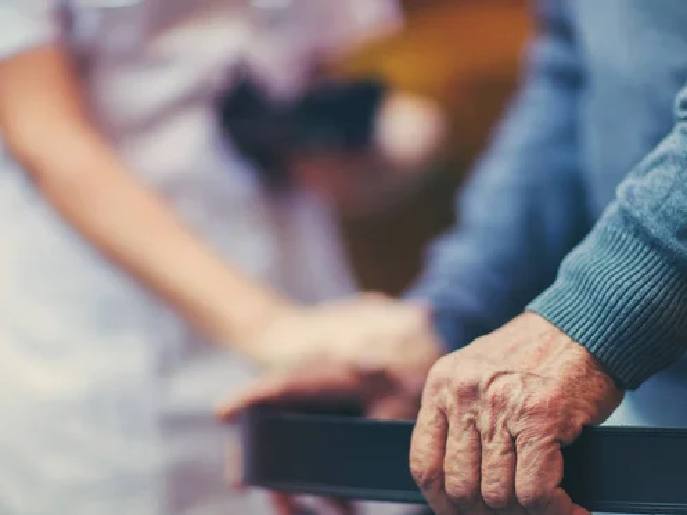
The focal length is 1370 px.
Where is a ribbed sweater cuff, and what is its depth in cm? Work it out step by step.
Location: (623, 305)
Edge pixels: (563, 263), (686, 349)
Apparent size = sqrt((686 - 563)^2 + (349 - 263)^2) = 150 px
Real size: about 8.3 cm
Depth = focal length * real size / apparent size = 1370 * 8.3 / 150 = 75.8 cm
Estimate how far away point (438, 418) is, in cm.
77.1
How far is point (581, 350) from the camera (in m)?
0.757
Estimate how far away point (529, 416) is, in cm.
73.7
